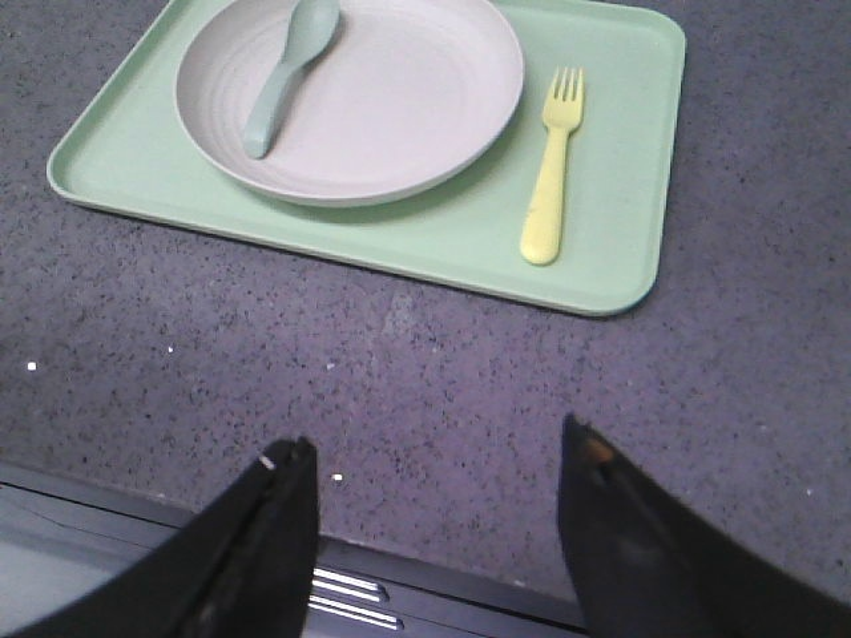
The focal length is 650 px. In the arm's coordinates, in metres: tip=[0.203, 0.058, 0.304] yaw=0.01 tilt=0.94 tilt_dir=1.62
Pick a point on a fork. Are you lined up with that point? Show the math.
Fork: at (563, 106)
Where the gripper would land if lowered straight down: (461, 630)
Error right in the image ≈ 0.079 m
Error up in the image ≈ 0.307 m
Image right, in the arm's axes = (cos(yaw), sin(yaw)) = (cos(0.01), sin(0.01)) = (1.000, 0.010)
Image up, in the arm's axes = (-sin(yaw), cos(yaw)) = (-0.010, 1.000)
Move = error right * image right + error up * image up = 0.079 * (1.000, 0.010) + 0.307 * (-0.010, 1.000) = (0.076, 0.308) m
New position = tip + move = (0.203, 0.058) + (0.076, 0.308) = (0.279, 0.366) m
Length of the move = sqrt(0.076^2 + 0.308^2) = 0.317 m
Lined up (within 0.02 m)? 0.317 >= 0.02, so no
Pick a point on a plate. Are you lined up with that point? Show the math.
Plate: at (415, 89)
Where the gripper would land if lowered straight down: (461, 630)
Error right in the image ≈ -0.018 m
Error up in the image ≈ 0.333 m
Image right, in the arm's axes = (cos(yaw), sin(yaw)) = (cos(0.01), sin(0.01)) = (1.000, 0.010)
Image up, in the arm's axes = (-sin(yaw), cos(yaw)) = (-0.010, 1.000)
Move = error right * image right + error up * image up = -0.018 * (1.000, 0.010) + 0.333 * (-0.010, 1.000) = (-0.021, 0.333) m
New position = tip + move = (0.203, 0.058) + (-0.021, 0.333) = (0.182, 0.391) m
Length of the move = sqrt((-0.021)^2 + 0.333^2) = 0.334 m
Lined up (within 0.02 m)? 0.334 >= 0.02, so no
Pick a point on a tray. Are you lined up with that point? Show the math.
Tray: at (125, 160)
Where the gripper would land if lowered straight down: (461, 630)
Error right in the image ≈ -0.204 m
Error up in the image ≈ 0.272 m
Image right, in the arm's axes = (cos(yaw), sin(yaw)) = (cos(0.01), sin(0.01)) = (1.000, 0.010)
Image up, in the arm's axes = (-sin(yaw), cos(yaw)) = (-0.010, 1.000)
Move = error right * image right + error up * image up = -0.204 * (1.000, 0.010) + 0.272 * (-0.010, 1.000) = (-0.207, 0.270) m
New position = tip + move = (0.203, 0.058) + (-0.207, 0.270) = (-0.004, 0.328) m
Length of the move = sqrt((-0.207)^2 + 0.270^2) = 0.340 m
Lined up (within 0.02 m)? 0.340 >= 0.02, so no
